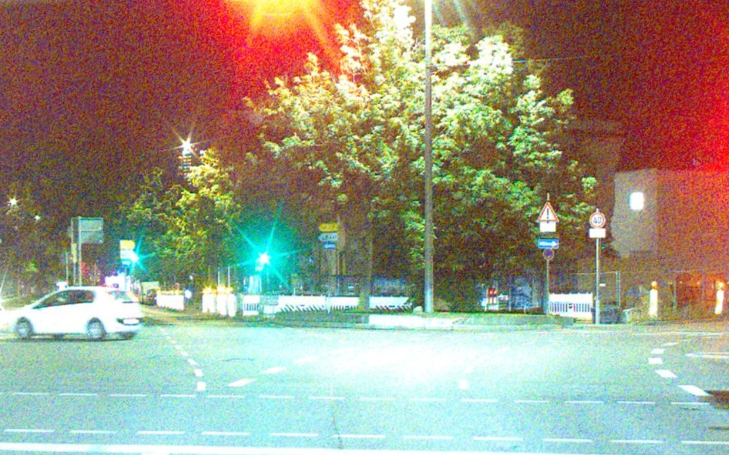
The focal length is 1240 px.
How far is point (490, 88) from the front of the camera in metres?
51.6

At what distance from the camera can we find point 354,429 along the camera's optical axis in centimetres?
1327

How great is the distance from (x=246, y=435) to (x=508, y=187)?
39.0 metres

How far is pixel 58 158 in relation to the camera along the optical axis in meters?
65.1

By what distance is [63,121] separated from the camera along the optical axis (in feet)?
215

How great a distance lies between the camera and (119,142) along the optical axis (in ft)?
215

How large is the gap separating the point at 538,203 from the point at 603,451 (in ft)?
133

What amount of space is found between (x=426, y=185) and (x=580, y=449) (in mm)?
33723

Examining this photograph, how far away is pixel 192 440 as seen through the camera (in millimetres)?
12327

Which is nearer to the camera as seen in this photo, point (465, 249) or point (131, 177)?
point (465, 249)

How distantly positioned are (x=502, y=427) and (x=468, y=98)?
3949 cm

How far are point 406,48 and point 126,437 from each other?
124 feet

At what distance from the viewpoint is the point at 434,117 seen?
4834cm

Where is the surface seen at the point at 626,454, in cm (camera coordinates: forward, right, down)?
(1148, 242, 200)

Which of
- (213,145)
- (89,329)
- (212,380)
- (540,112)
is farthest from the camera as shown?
(213,145)

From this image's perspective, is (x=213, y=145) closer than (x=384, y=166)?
No

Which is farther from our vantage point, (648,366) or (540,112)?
(540,112)

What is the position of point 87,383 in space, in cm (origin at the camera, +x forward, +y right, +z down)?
(1909, -430, 231)

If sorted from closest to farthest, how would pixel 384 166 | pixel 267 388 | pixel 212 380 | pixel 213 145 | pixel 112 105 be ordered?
1. pixel 267 388
2. pixel 212 380
3. pixel 384 166
4. pixel 112 105
5. pixel 213 145

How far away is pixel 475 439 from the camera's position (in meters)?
12.5

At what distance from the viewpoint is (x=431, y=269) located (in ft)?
148

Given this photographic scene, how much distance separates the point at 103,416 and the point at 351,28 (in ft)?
117

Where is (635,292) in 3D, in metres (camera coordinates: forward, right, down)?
(58.10, 12.56, 2.87)
